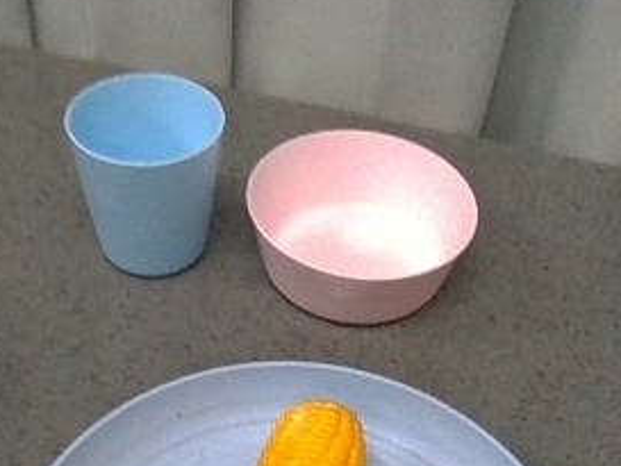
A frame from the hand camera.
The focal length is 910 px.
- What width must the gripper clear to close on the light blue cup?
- ~0.069 meters
